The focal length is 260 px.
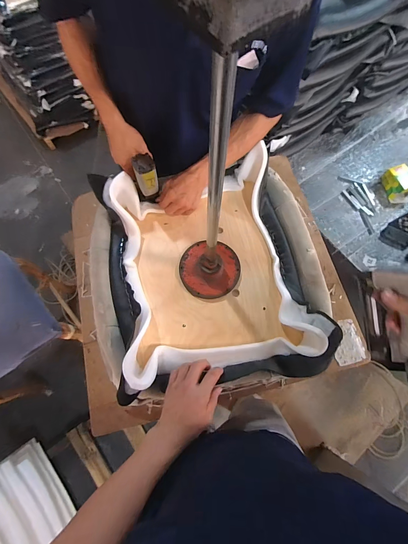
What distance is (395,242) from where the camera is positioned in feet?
3.416

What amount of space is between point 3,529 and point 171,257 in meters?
1.337

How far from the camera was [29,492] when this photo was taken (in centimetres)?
116.2

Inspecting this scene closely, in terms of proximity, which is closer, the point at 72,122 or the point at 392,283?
the point at 392,283

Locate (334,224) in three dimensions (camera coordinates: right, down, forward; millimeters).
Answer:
(529, -191, 1071)

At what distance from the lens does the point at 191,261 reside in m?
0.646

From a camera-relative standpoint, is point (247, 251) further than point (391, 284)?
Yes

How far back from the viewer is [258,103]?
56.4 centimetres

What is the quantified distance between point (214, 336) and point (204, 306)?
0.235 feet

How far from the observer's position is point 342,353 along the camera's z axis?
0.634 m

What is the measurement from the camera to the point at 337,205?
3.619ft

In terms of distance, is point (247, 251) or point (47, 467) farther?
point (47, 467)

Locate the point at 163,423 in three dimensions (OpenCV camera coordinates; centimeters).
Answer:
(-7.0, 26.2, 45.9)

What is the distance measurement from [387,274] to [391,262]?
2.350ft

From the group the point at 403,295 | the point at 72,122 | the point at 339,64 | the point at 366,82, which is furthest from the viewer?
the point at 72,122

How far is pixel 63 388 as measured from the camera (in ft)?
5.503

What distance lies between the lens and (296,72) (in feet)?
1.771

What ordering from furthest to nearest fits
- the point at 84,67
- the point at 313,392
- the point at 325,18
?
the point at 313,392, the point at 325,18, the point at 84,67

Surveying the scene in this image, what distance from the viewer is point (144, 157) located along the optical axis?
0.577 meters

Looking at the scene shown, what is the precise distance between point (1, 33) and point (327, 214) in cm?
193.2

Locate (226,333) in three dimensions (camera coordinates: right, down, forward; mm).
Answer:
(52, 140, 606)

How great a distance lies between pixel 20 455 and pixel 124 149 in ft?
4.708

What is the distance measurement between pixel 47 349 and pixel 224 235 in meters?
1.487
